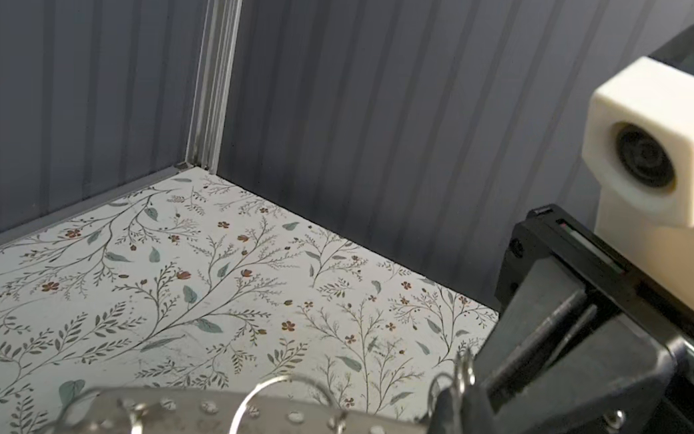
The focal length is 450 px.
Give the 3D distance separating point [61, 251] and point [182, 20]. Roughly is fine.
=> Approximately 346 mm.
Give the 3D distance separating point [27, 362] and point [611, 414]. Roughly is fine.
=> Approximately 547 mm.
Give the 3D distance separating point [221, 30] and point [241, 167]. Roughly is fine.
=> Approximately 236 mm.
